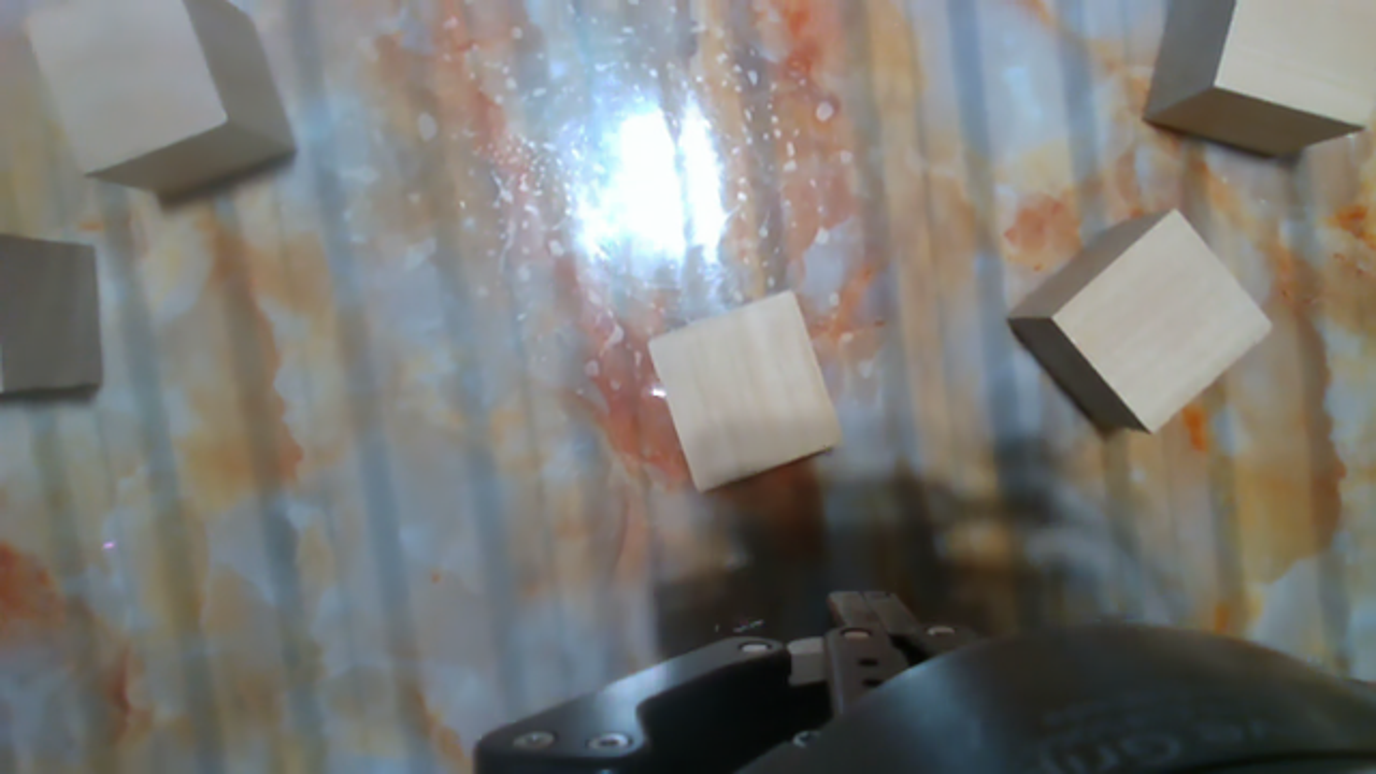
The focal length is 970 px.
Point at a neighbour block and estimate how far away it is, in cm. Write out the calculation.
Position in the image: (151, 63)
Edge pixels: (61, 117), (262, 50)
Size in pixels = √((262 - 61)² + (117 - 50)²) = 212 px
True size ≈ 8.0 cm
Depth = focal length × true size / size in pixels = 970 × 8.0 / 212 = 36.6 cm
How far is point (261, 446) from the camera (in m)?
0.417
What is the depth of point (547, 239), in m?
0.413
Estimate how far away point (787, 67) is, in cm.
40.9
